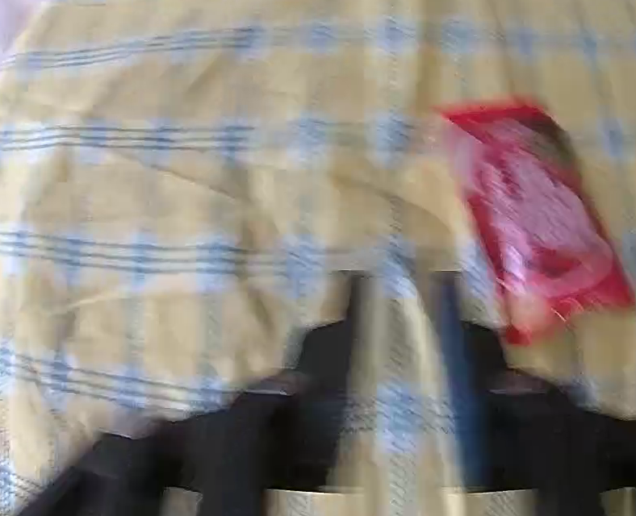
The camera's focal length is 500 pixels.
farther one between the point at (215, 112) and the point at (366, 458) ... the point at (215, 112)
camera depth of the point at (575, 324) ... 0.14 meters
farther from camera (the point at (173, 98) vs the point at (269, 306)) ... the point at (173, 98)
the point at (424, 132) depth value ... 0.16 meters
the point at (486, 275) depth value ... 0.15 meters
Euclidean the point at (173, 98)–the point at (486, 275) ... 0.13 meters
